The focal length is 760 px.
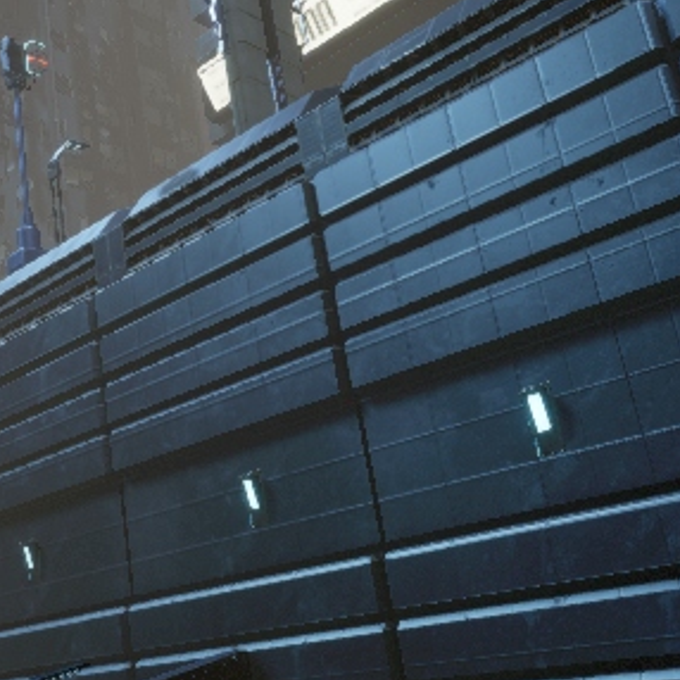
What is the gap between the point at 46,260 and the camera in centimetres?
1908

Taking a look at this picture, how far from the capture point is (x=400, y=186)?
11.4 metres

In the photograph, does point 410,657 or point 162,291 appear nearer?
point 410,657

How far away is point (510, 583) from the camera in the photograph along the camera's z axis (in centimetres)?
972

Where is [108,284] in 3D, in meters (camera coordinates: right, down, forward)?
(-4.54, -1.20, 16.79)

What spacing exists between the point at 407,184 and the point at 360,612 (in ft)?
20.7

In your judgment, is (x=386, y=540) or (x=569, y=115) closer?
(x=569, y=115)

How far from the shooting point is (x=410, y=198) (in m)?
11.1

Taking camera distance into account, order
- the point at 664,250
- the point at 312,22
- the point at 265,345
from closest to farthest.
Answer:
1. the point at 664,250
2. the point at 265,345
3. the point at 312,22

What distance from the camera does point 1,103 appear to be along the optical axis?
49996 mm

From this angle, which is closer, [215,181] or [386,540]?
[386,540]

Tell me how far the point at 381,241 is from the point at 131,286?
603 cm

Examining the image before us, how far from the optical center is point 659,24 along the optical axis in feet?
29.1

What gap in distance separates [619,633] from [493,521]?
7.47ft

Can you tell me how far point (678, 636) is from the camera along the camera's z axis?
27.0 ft

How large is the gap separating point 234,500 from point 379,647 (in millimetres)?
3764

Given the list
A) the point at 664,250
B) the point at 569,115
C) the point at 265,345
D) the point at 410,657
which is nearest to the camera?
the point at 664,250

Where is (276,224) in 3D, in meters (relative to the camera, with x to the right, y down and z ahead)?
(-0.94, -1.93, 12.96)

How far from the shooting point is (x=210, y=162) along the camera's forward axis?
50.4 ft

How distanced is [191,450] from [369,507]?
3966mm

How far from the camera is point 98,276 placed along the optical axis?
17.0 metres

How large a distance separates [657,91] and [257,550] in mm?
9373

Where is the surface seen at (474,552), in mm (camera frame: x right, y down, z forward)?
(1836, 2812, 10105)
